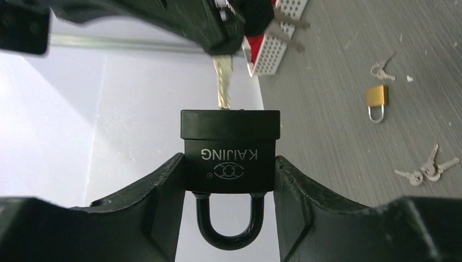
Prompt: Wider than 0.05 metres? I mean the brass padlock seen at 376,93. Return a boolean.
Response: False

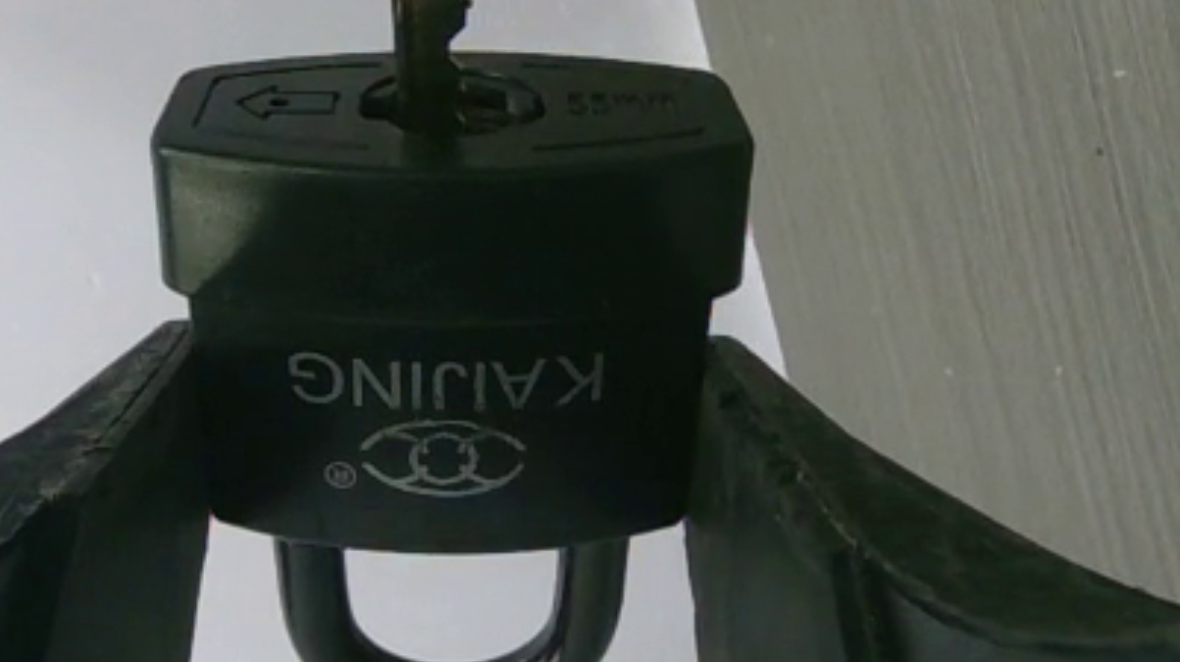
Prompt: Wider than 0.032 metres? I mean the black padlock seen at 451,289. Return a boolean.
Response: True

